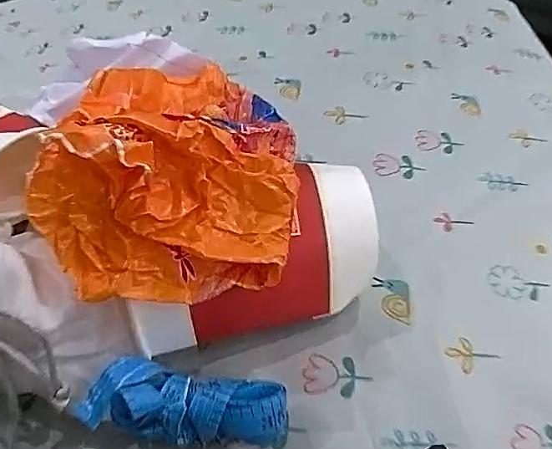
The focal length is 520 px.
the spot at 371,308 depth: 19.3 cm
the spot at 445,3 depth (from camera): 35.5 cm
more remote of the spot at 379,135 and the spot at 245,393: the spot at 379,135
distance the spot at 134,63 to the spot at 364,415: 19.5 cm
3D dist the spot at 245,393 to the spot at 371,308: 6.3 cm
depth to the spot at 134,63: 24.6 cm
